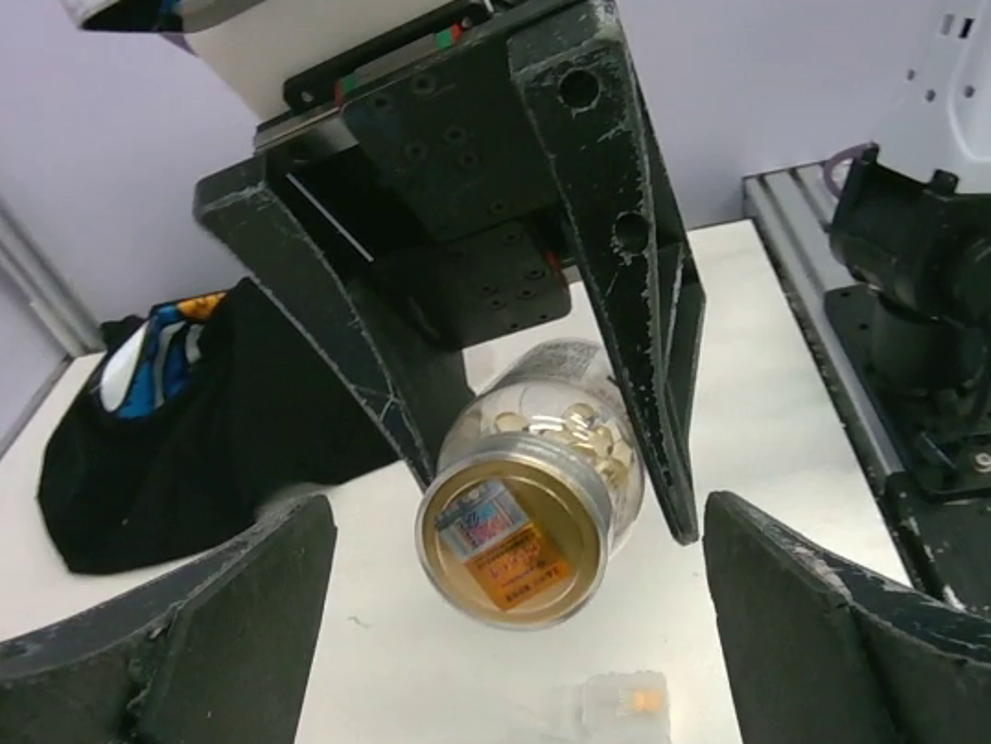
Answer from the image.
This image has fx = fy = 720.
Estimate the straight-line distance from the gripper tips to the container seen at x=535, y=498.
11 mm
